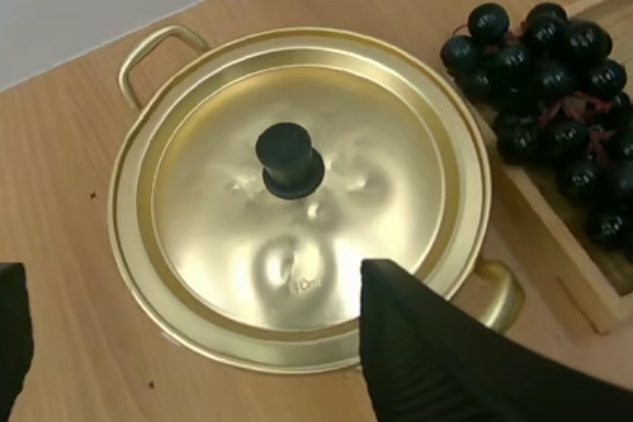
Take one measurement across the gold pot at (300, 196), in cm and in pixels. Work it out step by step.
True span ~ 16.9 cm
Edges: (109, 196), (488, 204)
Apparent span = sqrt((488 - 109)**2 + (204 - 196)**2) = 379 px
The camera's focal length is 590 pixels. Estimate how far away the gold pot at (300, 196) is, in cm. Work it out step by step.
Distance from the camera = focal length * true span / apparent span = 590 * 16.9 / 379 = 26.3 cm
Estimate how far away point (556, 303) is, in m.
0.287
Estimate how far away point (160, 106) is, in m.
0.300
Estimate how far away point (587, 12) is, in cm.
34.4
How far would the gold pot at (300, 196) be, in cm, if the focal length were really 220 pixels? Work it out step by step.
Distance from the camera = focal length * true span / apparent span = 220 * 16.9 / 379 = 9.8 cm
